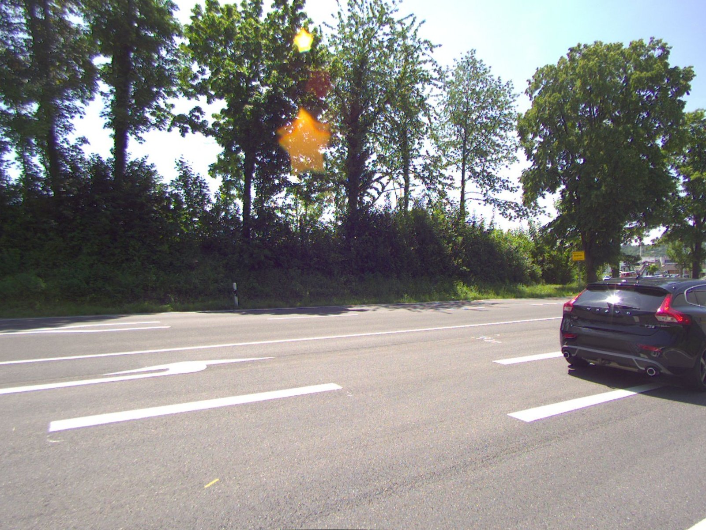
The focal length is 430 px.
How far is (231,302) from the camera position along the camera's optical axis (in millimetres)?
15878

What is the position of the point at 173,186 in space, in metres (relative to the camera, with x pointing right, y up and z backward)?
(-8.66, 3.62, -20.59)

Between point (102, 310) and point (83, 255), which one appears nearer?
point (102, 310)

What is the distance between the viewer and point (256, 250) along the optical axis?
20.4 m

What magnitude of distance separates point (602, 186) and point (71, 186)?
1227 inches

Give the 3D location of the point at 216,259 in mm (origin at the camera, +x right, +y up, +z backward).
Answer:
(-6353, 271, -19916)

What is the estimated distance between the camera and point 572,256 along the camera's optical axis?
101 ft

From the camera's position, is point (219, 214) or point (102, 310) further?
point (219, 214)

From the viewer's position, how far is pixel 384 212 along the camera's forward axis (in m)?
26.6

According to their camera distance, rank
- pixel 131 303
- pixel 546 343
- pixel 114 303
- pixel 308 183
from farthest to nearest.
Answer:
pixel 308 183
pixel 114 303
pixel 131 303
pixel 546 343

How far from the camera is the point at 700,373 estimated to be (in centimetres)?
656

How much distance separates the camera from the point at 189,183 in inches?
802

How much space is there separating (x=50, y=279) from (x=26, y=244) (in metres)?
2.03

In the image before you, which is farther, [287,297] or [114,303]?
[287,297]

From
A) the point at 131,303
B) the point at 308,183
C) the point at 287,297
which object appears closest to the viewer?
the point at 131,303

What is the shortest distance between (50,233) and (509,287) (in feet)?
85.8

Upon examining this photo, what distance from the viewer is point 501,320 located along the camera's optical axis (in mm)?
11883

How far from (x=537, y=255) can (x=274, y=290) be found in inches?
1082

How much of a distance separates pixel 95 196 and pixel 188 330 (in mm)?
11956

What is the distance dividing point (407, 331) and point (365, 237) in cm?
1559

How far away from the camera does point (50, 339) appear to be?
24.7ft

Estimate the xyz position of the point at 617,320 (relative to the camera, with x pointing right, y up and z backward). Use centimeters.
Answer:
(309, -63, -522)

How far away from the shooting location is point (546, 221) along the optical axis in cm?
3506
